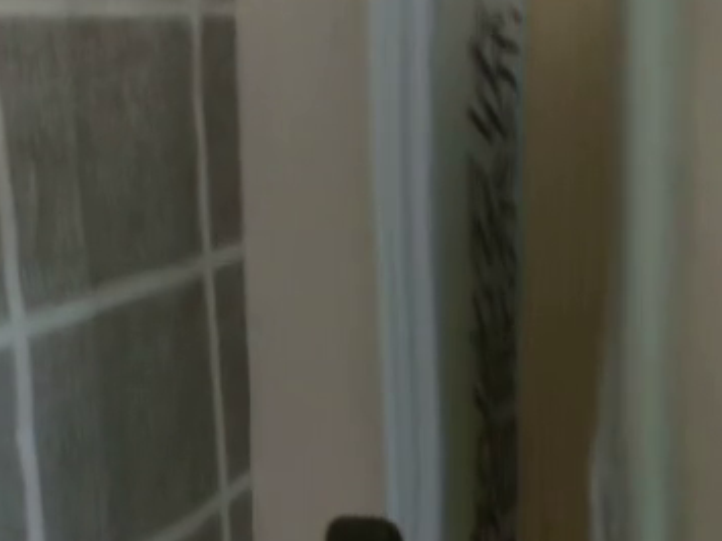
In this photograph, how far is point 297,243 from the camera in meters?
0.206

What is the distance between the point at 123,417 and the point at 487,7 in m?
0.082

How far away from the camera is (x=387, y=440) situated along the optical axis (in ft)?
0.593

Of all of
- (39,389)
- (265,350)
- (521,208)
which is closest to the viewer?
(39,389)

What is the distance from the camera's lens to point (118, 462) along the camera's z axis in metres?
0.185

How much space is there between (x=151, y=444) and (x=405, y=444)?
4.2cm

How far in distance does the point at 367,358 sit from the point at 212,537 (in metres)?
0.044

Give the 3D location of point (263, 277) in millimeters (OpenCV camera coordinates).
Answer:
(-17, 1, 214)

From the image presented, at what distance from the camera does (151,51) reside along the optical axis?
194 millimetres

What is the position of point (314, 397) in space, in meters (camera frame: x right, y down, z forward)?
(-0.008, 0.021, 0.205)

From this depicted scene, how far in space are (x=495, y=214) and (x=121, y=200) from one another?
0.057 metres

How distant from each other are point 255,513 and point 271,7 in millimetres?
89

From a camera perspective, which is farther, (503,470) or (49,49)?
(503,470)

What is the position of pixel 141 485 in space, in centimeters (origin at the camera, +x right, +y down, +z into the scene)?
(-3.4, 3.4, 19.0)

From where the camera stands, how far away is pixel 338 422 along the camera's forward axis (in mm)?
201

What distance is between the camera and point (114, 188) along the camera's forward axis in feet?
0.607

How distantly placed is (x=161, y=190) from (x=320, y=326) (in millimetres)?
34

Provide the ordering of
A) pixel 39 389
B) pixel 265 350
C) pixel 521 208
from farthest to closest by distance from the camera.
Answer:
1. pixel 265 350
2. pixel 521 208
3. pixel 39 389

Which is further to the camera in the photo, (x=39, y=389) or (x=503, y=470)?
(x=503, y=470)

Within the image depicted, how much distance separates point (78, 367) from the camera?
17.6 centimetres

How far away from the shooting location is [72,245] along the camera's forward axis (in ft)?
0.575

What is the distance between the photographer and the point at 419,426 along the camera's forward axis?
0.178 meters

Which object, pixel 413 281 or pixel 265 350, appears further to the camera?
pixel 265 350
